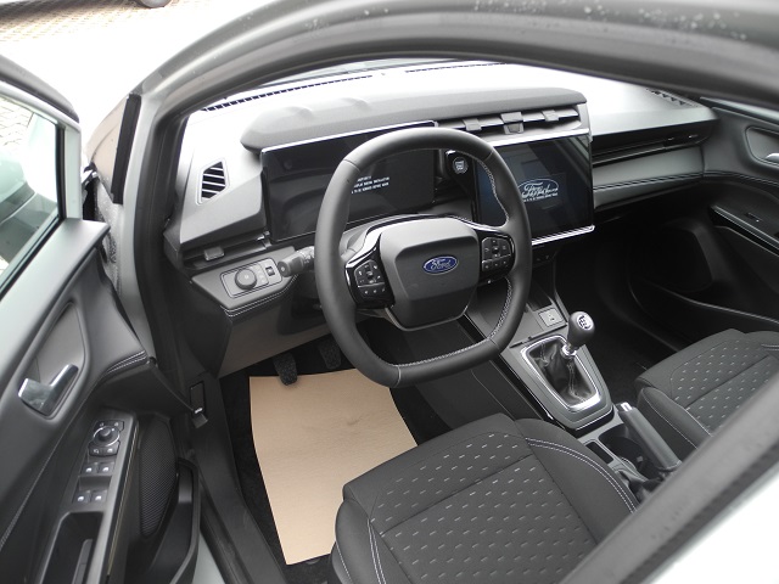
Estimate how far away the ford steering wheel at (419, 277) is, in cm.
93.3
